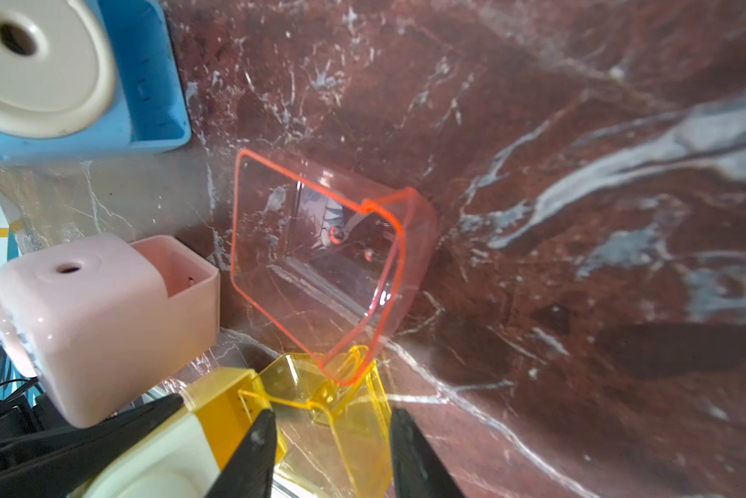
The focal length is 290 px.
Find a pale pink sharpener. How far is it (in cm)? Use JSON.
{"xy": [102, 310], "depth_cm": 11.7}
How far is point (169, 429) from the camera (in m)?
0.122
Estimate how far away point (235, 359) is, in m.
0.190
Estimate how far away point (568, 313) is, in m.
0.080
